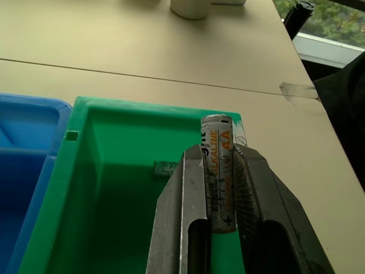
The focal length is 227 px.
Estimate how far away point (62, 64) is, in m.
0.279
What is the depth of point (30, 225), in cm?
12.4
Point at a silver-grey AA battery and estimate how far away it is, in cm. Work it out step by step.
Pixel: (217, 171)
Endpoints: (215, 114), (220, 232)
Apparent size = sqrt((220 - 215)^2 + (232 - 114)^2) = 118 px
Actual size ≈ 4.8 cm
Depth = focal length * actual size / apparent size = 227 * 4.8 / 118 = 9.2 cm
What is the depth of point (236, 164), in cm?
8.7
